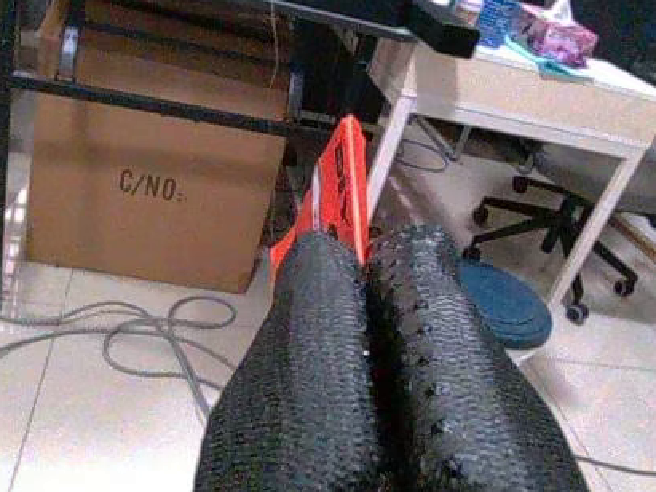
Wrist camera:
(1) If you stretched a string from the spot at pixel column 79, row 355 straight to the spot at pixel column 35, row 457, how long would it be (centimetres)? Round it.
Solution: Approximately 23 centimetres.
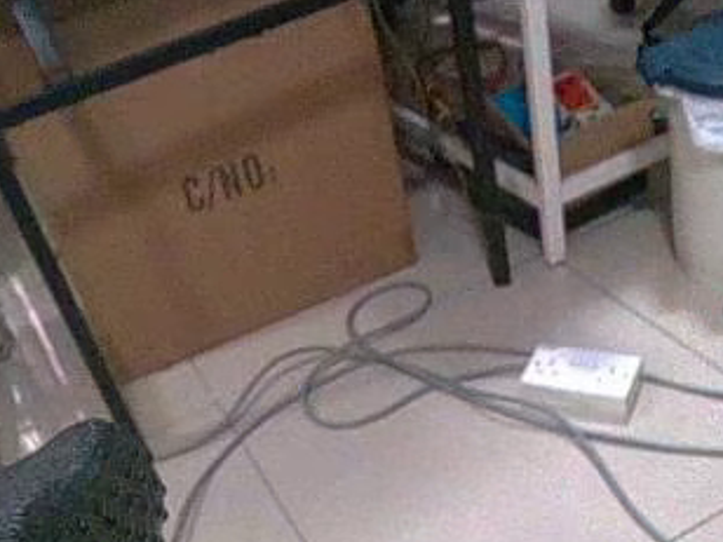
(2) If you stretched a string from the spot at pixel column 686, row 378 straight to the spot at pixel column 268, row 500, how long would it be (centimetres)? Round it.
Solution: Approximately 53 centimetres.
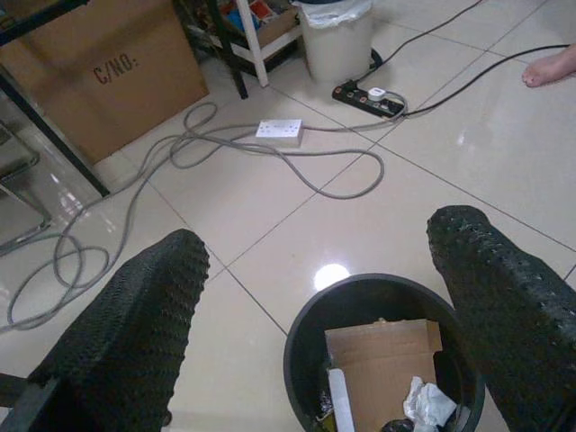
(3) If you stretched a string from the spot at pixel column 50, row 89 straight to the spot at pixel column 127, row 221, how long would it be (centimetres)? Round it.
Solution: Approximately 43 centimetres.
